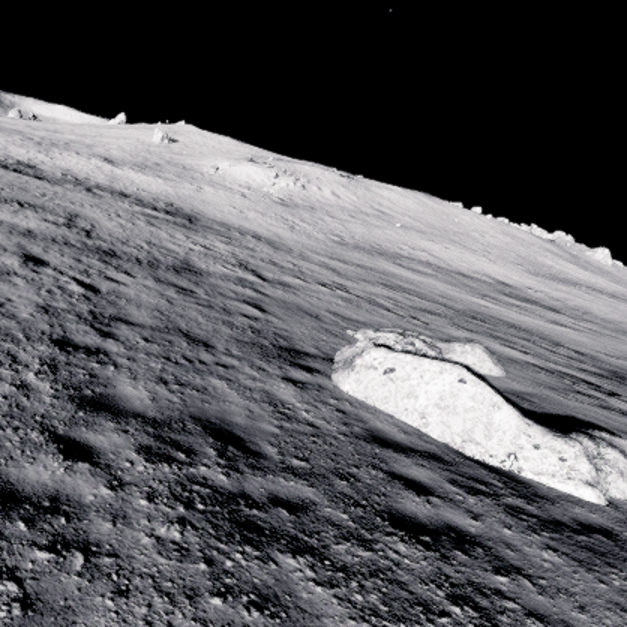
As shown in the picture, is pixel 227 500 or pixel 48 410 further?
pixel 48 410

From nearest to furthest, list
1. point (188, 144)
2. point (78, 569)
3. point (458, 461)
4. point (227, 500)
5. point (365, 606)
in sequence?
point (78, 569), point (365, 606), point (227, 500), point (458, 461), point (188, 144)

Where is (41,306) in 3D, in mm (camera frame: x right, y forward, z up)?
(-5497, 9088, 135)

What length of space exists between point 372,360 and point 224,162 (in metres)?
56.2

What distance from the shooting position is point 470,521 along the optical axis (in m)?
6.03

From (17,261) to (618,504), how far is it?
13.0 meters

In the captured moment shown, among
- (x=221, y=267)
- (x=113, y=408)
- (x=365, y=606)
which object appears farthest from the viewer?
(x=221, y=267)

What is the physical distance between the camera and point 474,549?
215 inches

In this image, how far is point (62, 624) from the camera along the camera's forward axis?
304 centimetres

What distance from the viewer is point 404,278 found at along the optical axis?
106 feet

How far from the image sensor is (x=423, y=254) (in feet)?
150

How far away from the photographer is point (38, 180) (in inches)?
1066

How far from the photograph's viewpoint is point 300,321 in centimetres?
1408

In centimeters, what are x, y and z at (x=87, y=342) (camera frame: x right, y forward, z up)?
(-394, 801, -50)

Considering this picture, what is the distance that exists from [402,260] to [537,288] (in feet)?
43.4

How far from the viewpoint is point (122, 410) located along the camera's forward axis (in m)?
6.15

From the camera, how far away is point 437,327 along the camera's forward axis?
1951 cm

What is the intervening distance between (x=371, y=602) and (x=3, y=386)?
4881 millimetres

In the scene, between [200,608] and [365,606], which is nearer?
[200,608]

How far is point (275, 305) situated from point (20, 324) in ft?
27.0

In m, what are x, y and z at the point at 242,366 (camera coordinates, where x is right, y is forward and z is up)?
(-1.39, 9.20, -0.99)

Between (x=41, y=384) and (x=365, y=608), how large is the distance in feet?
15.5

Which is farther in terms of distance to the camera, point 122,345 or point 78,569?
point 122,345
